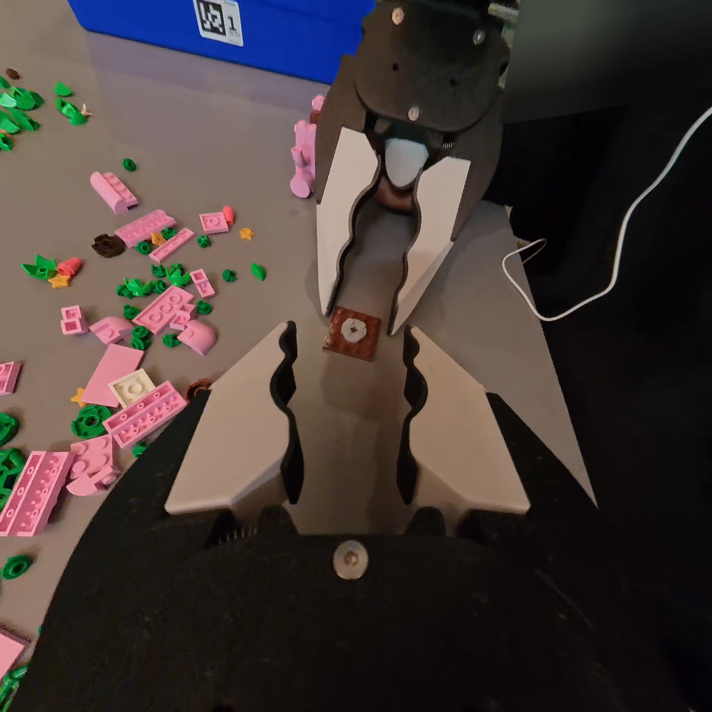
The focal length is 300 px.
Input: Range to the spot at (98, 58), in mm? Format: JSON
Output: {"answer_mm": 277}
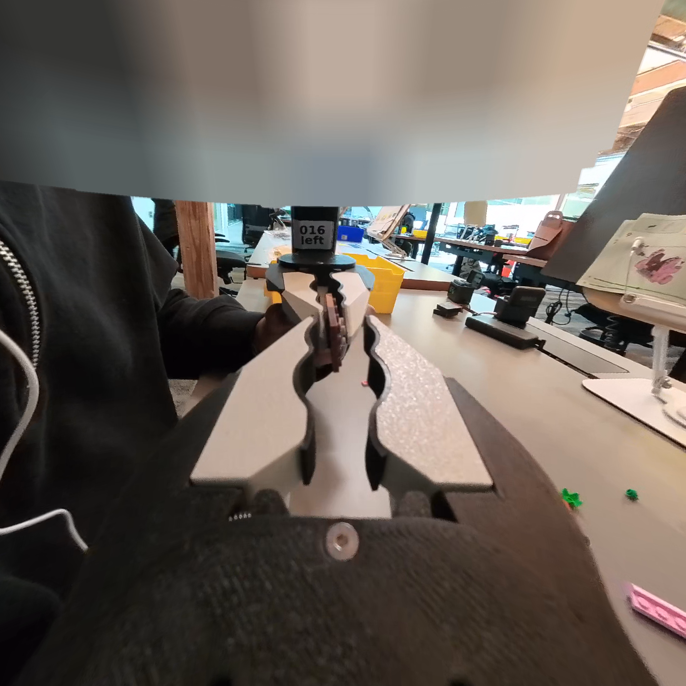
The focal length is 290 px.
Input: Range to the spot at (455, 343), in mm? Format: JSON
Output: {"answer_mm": 540}
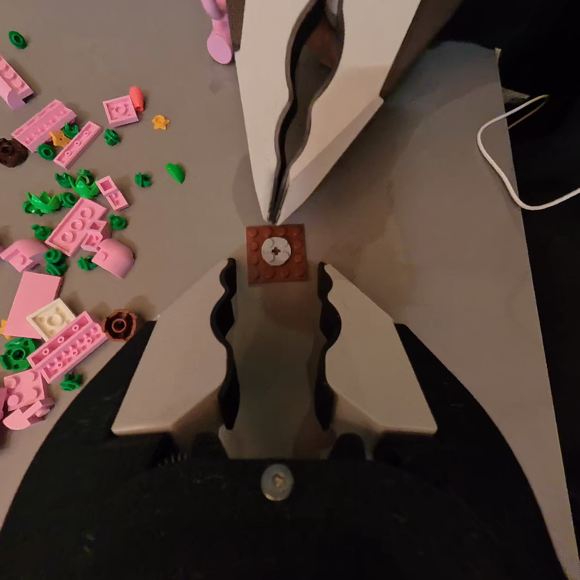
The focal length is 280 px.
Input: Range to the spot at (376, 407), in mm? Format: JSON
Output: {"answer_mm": 68}
